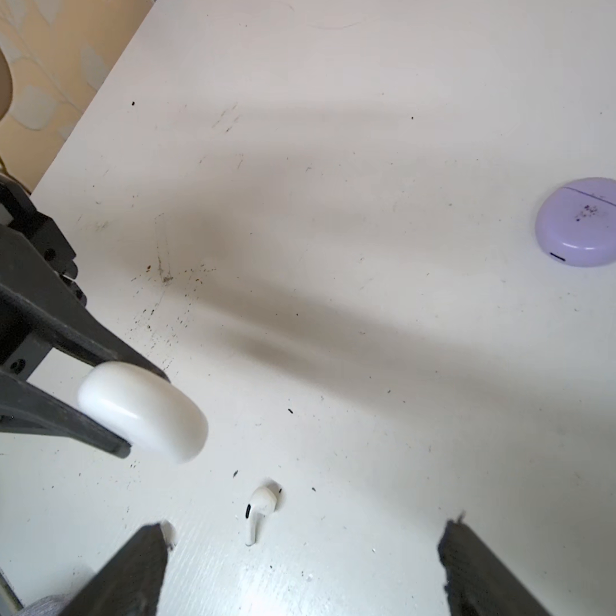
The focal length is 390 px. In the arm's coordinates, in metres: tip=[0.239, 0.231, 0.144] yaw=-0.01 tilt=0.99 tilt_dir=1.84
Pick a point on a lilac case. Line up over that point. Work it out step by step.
Lilac case: at (591, 217)
Going straight down, the gripper lands at: (397, 539)
Offset right in the image ≈ 0.126 m
Offset up in the image ≈ 0.144 m
Image right, in the arm's axes = (cos(yaw), sin(yaw)) = (cos(-0.01), sin(-0.01)) = (1.000, -0.010)
Image up, in the arm's axes = (-sin(yaw), cos(yaw)) = (0.010, 1.000)
Move = offset right × image right + offset up × image up = 0.126 × (1.000, -0.010) + 0.144 × (0.010, 1.000) = (0.127, 0.143) m
Target = tip + move = (0.239, 0.231) + (0.127, 0.143) = (0.366, 0.374) m
Distance to move = √(0.127² + 0.143²) = 0.191 m
Lined up already (within 0.02 m)? 0.191 ≥ 0.02, so no
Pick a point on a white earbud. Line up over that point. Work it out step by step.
White earbud: at (263, 500)
Going straight down, the gripper lands at: (397, 539)
Offset right in the image ≈ -0.076 m
Offset up in the image ≈ 0.020 m
Image right, in the arm's axes = (cos(yaw), sin(yaw)) = (cos(-0.01), sin(-0.01)) = (1.000, -0.010)
Image up, in the arm's axes = (-sin(yaw), cos(yaw)) = (0.010, 1.000)
Move = offset right × image right + offset up × image up = -0.076 × (1.000, -0.010) + 0.020 × (0.010, 1.000) = (-0.076, 0.021) m
Target = tip + move = (0.239, 0.231) + (-0.076, 0.021) = (0.163, 0.252) m
Distance to move = √((-0.076)² + 0.021²) = 0.079 m
Lined up already (within 0.02 m)? 0.079 ≥ 0.02, so no
